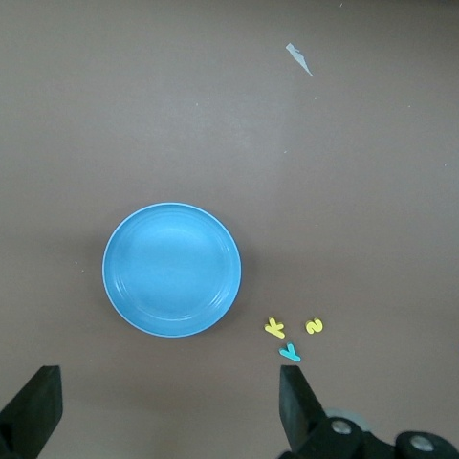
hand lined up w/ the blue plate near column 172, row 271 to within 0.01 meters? nope
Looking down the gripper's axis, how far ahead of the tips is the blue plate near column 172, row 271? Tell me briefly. 0.385 meters from the fingertips.
